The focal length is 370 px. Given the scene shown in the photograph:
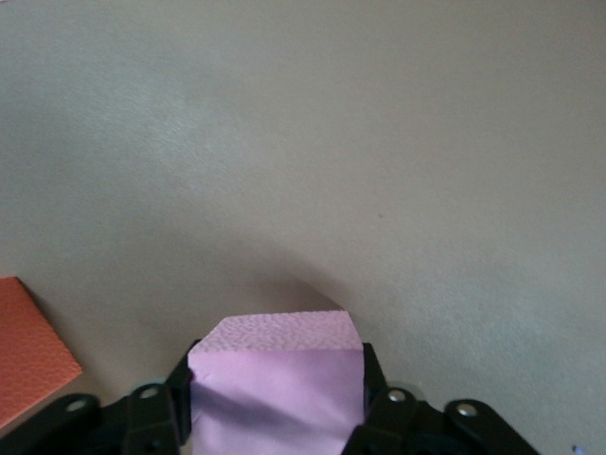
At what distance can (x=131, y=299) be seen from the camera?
0.183 m

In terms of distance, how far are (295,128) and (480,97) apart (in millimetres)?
92

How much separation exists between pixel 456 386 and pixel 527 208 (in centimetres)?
9.6

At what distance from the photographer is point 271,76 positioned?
0.178 m

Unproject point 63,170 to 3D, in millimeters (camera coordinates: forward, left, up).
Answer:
(180, 120, 30)

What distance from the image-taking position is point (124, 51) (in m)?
0.178

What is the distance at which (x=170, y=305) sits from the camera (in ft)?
0.601

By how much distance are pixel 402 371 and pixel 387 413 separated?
0.087 metres

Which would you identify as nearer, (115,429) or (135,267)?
(115,429)

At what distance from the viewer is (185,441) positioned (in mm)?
125

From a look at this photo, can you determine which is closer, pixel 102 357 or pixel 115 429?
pixel 115 429

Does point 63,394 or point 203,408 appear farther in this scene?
point 63,394

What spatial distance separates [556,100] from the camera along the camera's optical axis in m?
0.178

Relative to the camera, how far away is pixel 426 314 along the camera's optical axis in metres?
0.183

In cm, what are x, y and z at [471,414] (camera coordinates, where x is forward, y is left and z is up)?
(10.2, -4.6, -5.1)

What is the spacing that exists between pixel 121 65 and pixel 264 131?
0.077 meters

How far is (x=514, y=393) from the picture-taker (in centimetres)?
18.4

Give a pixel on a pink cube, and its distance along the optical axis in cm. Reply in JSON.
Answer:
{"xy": [276, 384], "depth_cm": 12.8}
